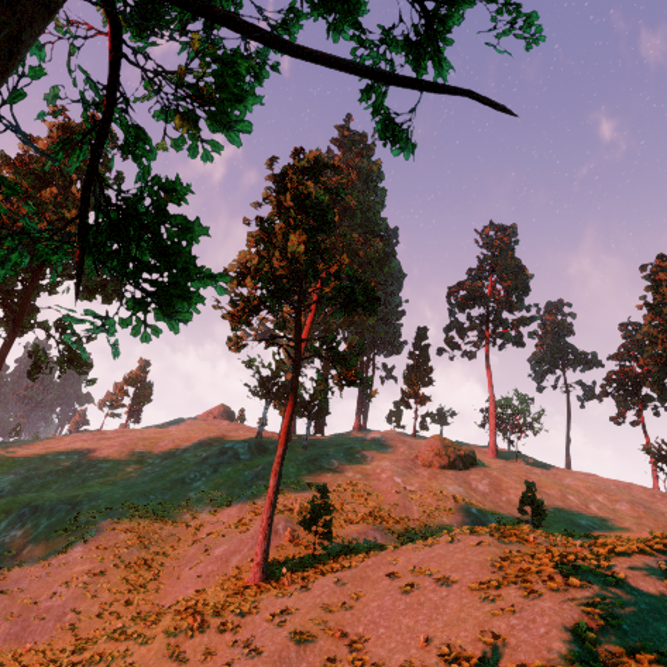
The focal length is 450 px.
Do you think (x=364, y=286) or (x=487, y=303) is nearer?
(x=364, y=286)

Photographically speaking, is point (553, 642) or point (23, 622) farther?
point (23, 622)

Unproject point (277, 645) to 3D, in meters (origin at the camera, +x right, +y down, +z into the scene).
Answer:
(-1.75, 9.67, 14.35)

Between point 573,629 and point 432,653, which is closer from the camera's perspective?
point 573,629

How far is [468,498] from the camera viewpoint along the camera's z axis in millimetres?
36827

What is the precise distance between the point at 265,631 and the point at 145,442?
135 feet

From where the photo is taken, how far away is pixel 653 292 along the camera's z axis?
56136 millimetres

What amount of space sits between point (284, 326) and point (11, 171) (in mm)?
32741

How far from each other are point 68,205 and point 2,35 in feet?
132

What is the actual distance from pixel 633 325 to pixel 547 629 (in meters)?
64.4

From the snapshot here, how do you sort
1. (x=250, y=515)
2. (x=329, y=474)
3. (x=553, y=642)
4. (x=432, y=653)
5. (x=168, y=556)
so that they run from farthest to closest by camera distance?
(x=329, y=474) → (x=250, y=515) → (x=168, y=556) → (x=432, y=653) → (x=553, y=642)

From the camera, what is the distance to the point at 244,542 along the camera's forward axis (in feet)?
84.4

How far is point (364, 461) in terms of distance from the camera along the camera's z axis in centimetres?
4363

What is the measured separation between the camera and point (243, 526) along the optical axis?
29.2 m

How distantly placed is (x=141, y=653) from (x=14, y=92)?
18728mm

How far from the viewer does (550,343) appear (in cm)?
7778

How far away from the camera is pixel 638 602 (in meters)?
12.1

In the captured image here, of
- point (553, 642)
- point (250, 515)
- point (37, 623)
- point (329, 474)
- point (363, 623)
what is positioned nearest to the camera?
point (553, 642)

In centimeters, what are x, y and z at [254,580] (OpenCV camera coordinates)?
(-352, 1099, 2052)

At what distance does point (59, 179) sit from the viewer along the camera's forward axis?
3601 centimetres

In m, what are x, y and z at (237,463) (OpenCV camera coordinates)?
(-9.04, 12.19, 42.98)

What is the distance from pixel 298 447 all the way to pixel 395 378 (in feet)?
96.0

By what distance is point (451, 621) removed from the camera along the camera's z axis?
514 inches
